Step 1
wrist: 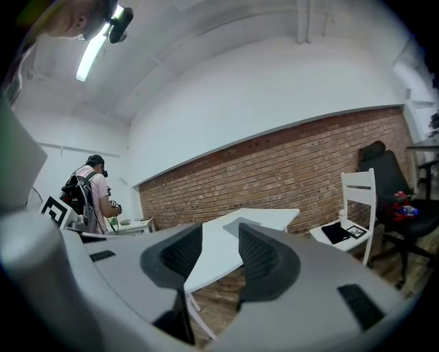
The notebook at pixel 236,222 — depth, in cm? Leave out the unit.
65

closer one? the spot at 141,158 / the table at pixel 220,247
table at pixel 220,247

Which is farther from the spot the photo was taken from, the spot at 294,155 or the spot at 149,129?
spot at 149,129

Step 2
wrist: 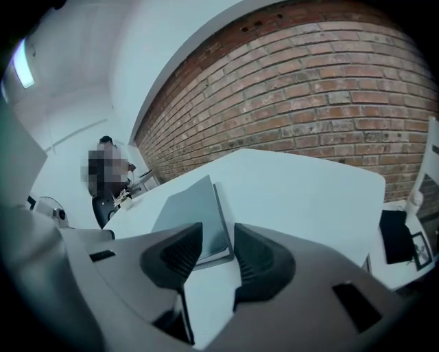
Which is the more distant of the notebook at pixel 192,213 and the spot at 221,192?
spot at 221,192

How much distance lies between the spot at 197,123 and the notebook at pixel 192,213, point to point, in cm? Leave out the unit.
68

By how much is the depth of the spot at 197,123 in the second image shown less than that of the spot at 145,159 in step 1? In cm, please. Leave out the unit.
91

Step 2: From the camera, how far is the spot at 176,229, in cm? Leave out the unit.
8

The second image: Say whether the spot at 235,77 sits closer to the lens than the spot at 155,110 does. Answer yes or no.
Yes

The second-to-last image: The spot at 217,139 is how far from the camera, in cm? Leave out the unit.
108

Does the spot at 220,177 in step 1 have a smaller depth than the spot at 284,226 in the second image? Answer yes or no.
No

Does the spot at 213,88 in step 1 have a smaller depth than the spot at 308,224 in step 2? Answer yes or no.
No

